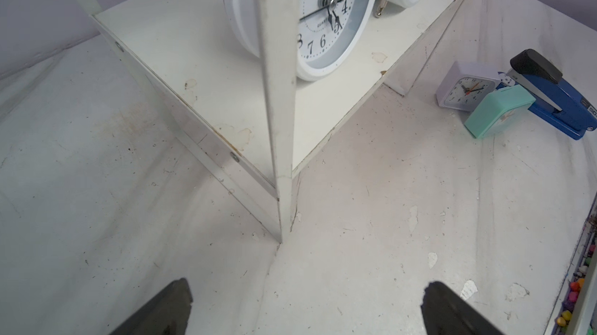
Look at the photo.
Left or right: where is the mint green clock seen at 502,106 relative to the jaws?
Right

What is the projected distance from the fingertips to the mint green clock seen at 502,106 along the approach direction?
Approximately 24.7 cm

